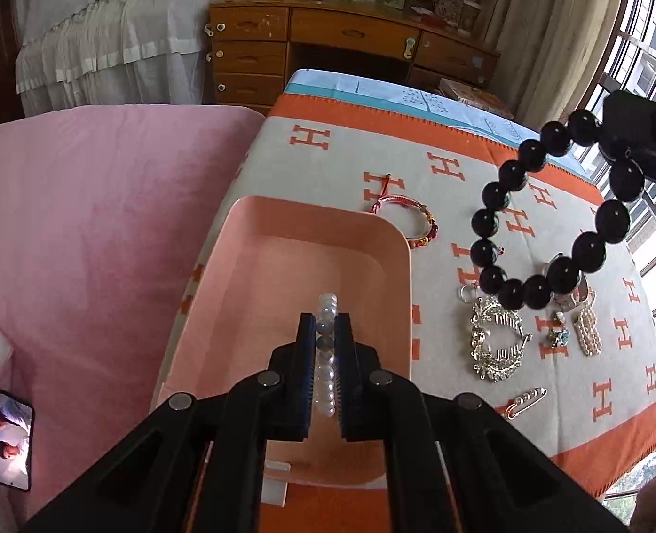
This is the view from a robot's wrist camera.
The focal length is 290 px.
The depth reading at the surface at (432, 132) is 37.0 cm.
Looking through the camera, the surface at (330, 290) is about 22.0 cm away.
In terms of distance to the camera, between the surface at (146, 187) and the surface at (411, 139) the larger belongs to the surface at (146, 187).
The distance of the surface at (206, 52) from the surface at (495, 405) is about 147.6 cm.
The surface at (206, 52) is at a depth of 94.9 cm.
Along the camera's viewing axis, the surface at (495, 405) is 18.1 cm out.
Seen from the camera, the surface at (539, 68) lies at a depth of 58.7 cm.
